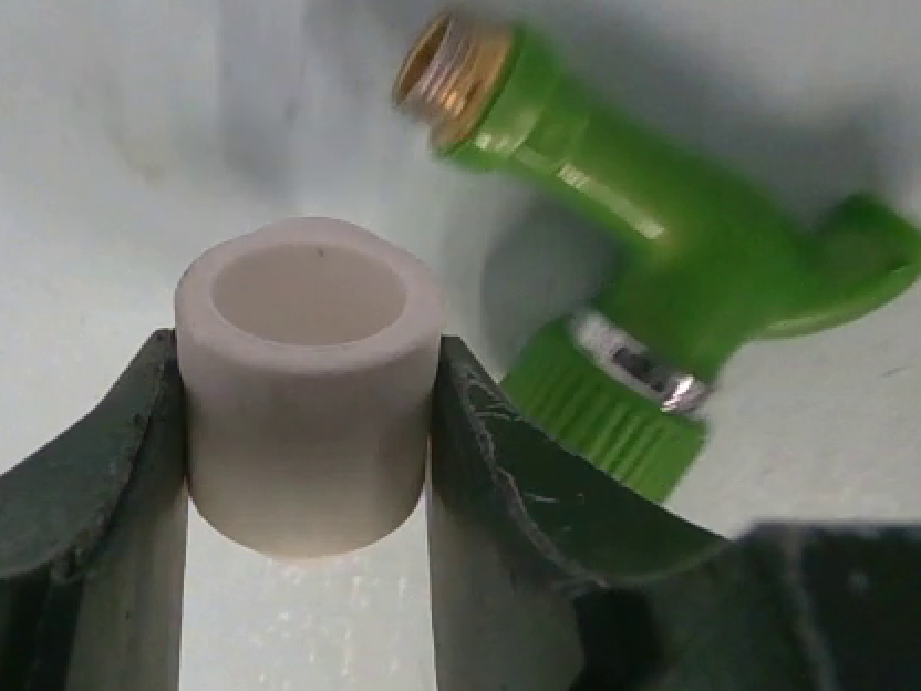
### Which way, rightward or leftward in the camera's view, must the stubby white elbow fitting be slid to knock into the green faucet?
rightward

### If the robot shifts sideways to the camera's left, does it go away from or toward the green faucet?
away from

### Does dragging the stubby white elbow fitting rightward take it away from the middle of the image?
no

